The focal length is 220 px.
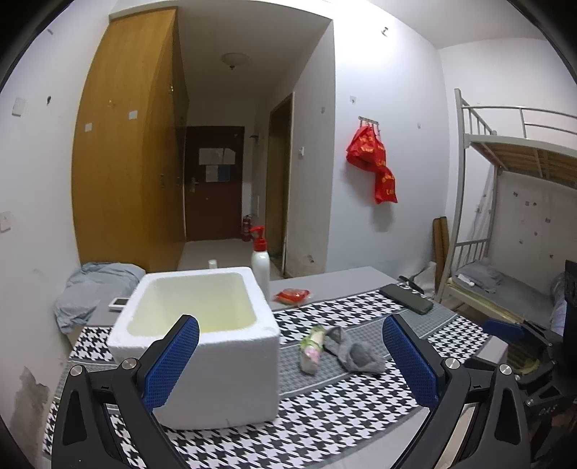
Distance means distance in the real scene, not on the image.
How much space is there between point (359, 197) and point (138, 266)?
5.495 feet

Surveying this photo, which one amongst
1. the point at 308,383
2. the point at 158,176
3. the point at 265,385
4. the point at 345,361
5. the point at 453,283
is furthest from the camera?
the point at 158,176

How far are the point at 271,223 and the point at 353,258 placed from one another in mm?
1569

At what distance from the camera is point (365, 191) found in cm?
159.6

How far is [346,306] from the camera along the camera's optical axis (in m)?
0.549

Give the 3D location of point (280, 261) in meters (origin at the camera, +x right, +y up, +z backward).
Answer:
(-0.128, -0.137, -2.887)

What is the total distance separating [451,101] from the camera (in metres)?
1.636

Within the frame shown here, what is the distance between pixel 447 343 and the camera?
37.1 cm

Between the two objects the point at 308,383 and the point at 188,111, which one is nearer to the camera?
the point at 308,383

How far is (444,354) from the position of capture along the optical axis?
0.343 m

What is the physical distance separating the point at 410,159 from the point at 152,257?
7.574 feet

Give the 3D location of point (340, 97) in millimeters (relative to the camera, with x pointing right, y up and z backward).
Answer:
(366, 1119, -1302)

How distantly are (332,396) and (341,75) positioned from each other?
6.033 feet

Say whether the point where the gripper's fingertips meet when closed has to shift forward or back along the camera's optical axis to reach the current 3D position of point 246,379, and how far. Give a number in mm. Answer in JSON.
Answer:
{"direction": "forward", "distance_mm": 68}

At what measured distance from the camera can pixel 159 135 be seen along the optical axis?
144.2 centimetres

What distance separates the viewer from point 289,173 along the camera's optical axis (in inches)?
86.02

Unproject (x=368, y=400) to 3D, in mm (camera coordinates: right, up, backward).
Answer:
(120, -230, -269)

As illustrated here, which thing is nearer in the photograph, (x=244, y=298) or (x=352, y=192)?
(x=244, y=298)

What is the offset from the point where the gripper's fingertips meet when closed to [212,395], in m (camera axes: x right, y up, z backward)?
(-0.083, -0.121, -0.062)

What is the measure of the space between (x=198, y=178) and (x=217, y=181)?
0.350 m

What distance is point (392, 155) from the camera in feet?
5.242

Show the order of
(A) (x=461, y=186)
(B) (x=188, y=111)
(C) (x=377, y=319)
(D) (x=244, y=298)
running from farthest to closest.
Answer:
(B) (x=188, y=111), (A) (x=461, y=186), (C) (x=377, y=319), (D) (x=244, y=298)

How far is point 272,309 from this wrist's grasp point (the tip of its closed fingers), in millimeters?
410

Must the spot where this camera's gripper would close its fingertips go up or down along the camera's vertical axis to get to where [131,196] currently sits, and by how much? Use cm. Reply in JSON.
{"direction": "up", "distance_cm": 38.5}

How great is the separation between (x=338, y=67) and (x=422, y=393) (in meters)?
1.866

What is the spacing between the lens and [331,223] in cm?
157.0

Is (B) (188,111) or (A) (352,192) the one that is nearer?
(A) (352,192)
